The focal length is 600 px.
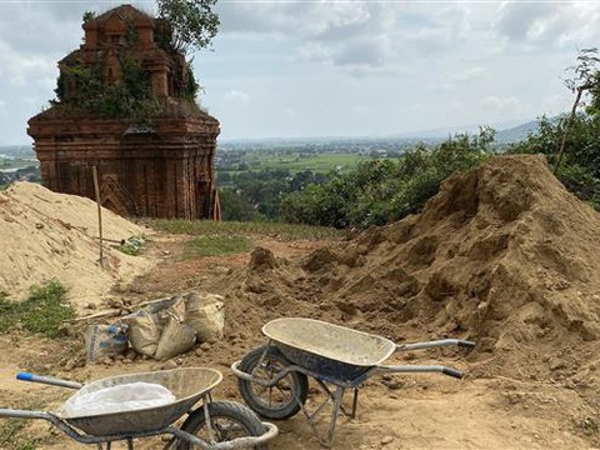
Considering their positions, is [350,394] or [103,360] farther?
[103,360]

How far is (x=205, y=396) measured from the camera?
12.7 feet

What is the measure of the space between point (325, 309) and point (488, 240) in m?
1.99

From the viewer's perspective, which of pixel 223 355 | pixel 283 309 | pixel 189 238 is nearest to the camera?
pixel 223 355

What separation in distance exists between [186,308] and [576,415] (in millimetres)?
3750

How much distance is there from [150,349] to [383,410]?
104 inches

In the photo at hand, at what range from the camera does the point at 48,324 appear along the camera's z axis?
7862 millimetres

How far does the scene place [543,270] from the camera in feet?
19.3

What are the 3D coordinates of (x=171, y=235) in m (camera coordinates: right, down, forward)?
(-3.36, 0.28, 15.69)

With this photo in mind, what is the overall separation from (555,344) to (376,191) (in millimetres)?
13413

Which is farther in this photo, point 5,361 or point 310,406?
point 5,361

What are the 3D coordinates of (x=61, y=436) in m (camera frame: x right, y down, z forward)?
(-1.95, 1.74, 4.87)

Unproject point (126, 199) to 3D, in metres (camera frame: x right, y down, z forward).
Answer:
(-5.85, -0.86, 20.14)

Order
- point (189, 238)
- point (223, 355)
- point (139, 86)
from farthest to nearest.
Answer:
point (139, 86) → point (189, 238) → point (223, 355)

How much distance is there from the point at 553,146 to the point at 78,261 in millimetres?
10927

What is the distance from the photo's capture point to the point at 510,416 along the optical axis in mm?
4515

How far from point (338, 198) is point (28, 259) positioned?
39.0 feet

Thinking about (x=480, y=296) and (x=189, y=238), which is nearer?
(x=480, y=296)

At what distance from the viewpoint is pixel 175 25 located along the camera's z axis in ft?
76.2

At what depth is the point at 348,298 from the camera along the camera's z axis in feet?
24.6

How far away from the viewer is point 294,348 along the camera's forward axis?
4.44 meters

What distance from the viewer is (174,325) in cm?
625

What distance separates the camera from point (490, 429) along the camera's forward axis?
14.4 ft
